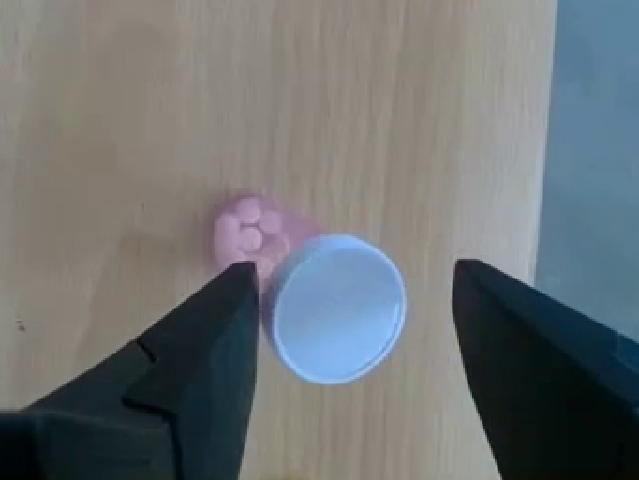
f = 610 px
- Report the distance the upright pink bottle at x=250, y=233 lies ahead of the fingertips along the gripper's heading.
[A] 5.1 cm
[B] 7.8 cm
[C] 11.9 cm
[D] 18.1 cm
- A
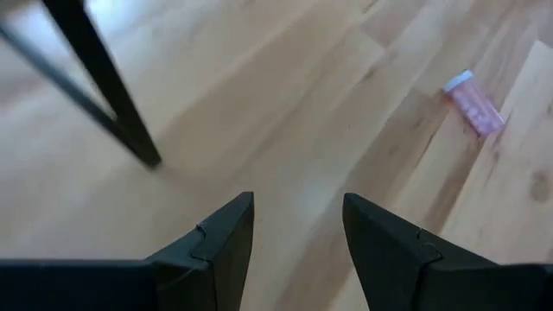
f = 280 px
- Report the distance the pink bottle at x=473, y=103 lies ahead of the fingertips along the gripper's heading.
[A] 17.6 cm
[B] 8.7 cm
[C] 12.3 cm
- A
